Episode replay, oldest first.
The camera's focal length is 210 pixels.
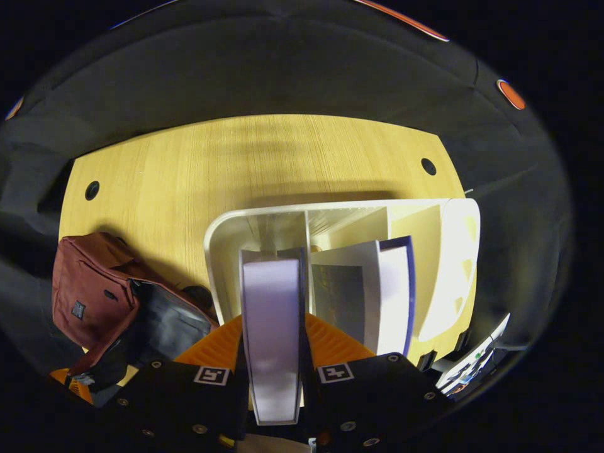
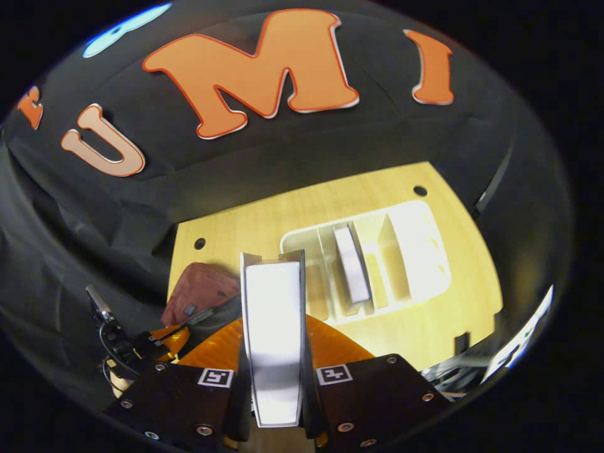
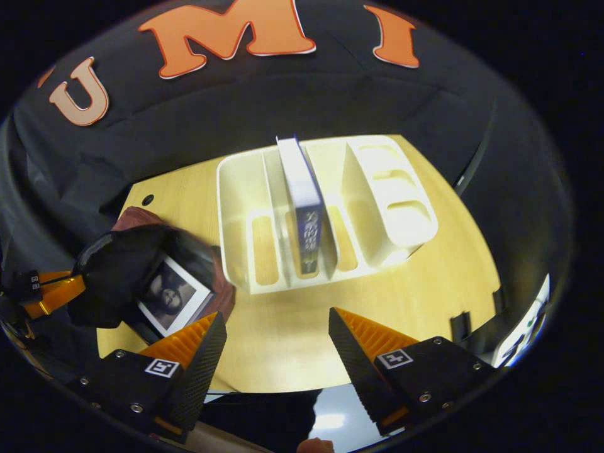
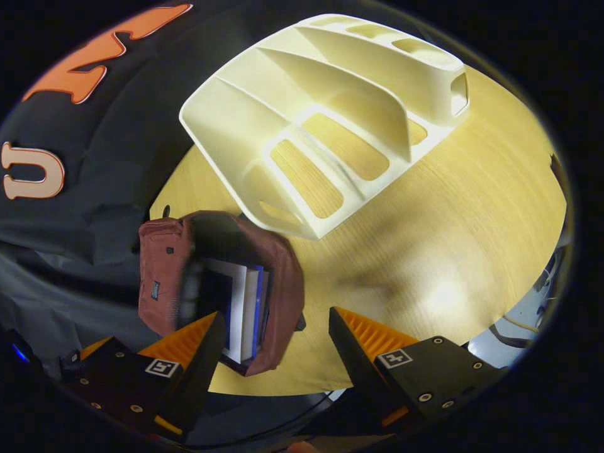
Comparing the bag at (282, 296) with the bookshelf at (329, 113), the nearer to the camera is the bag.
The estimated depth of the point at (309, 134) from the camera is 31 cm.
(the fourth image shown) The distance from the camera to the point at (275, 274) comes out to 26 cm.
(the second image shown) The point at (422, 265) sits 38 cm from the camera.
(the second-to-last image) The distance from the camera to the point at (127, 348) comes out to 28 cm.
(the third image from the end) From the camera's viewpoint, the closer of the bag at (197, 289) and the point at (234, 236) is the bag at (197, 289).
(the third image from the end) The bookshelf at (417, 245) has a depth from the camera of 40 cm.
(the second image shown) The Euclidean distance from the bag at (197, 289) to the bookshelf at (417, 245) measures 60 cm.
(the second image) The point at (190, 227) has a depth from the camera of 77 cm.
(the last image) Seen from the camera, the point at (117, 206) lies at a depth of 50 cm.
